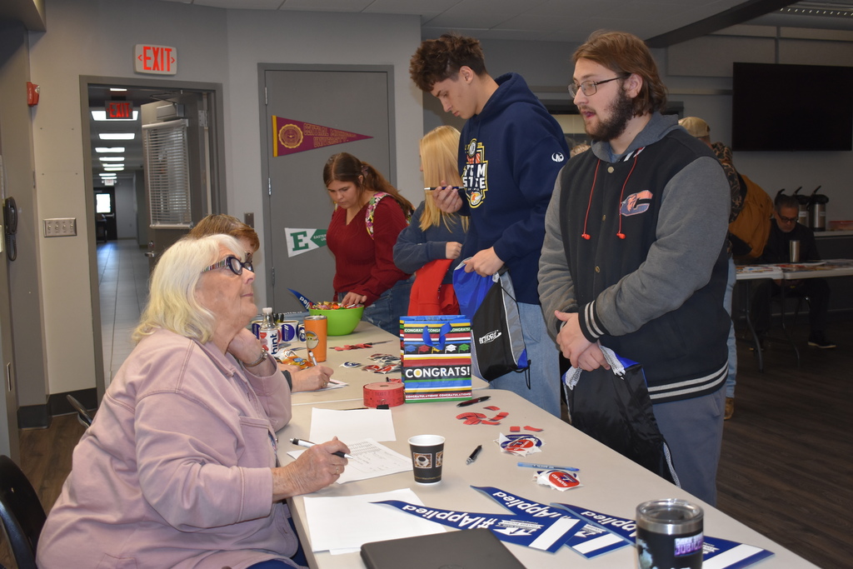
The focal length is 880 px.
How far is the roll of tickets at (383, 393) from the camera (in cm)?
259.8
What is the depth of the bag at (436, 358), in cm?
263.0
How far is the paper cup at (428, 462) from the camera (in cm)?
187.0
